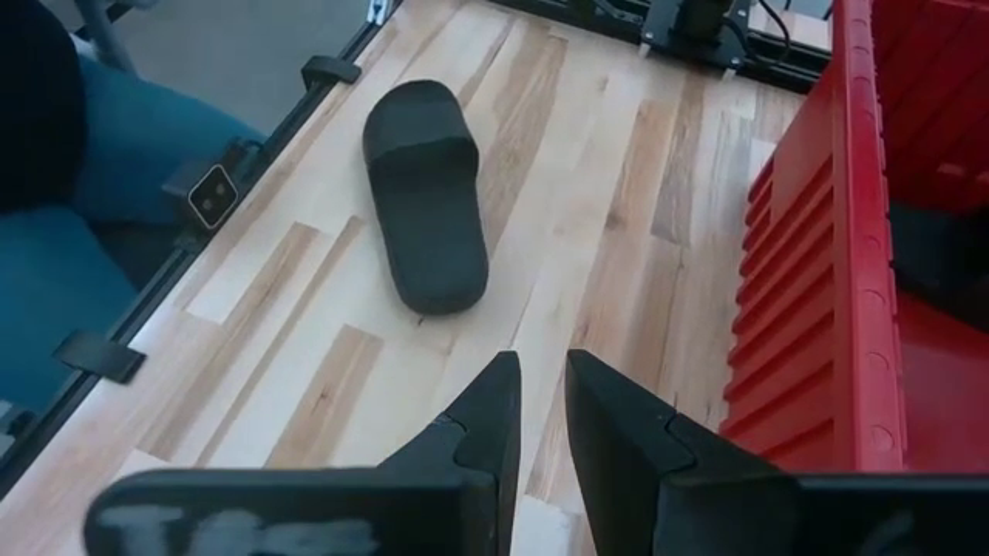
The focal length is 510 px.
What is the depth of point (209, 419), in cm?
35.8
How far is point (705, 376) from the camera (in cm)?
40.9
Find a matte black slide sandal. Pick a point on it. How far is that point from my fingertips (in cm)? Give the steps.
Where the fingertips would meet: at (546, 367), depth: about 10.9 cm
Matte black slide sandal: at (421, 147), depth: about 42.2 cm
Ahead = object depth - fingertip depth = 42.2 - 10.9 = 31.3 cm
Right of the fingertips: about -7.4 cm
Down from the fingertips: about -13.1 cm
Total distance = sqrt(ahead^2 + right^2 + down^2) = sqrt(31.3^2 + (-7.4)^2 + (-13.1)^2) = 34.7 cm
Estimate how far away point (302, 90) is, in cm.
54.9
